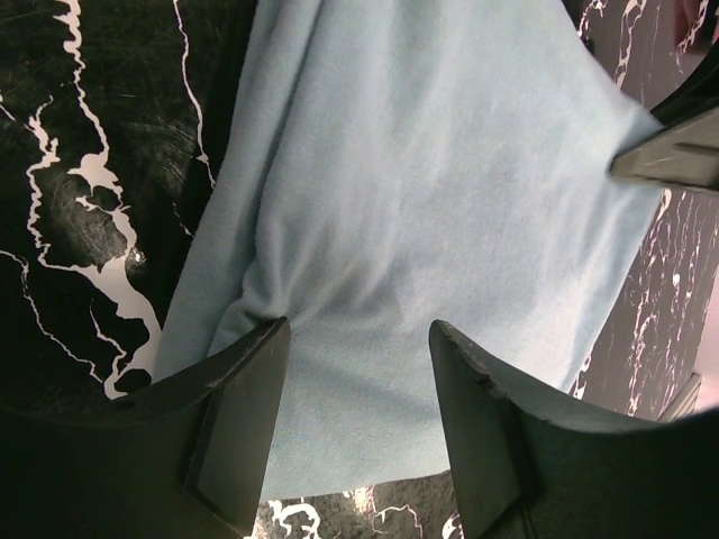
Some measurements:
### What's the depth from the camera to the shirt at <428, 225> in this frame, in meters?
0.173

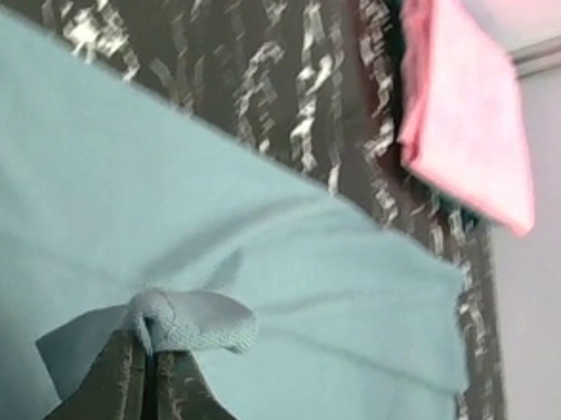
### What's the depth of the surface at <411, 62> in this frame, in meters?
0.728

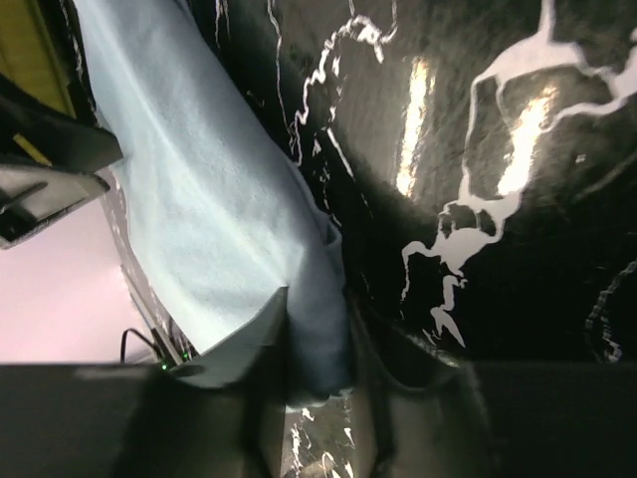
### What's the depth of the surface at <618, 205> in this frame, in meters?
0.070

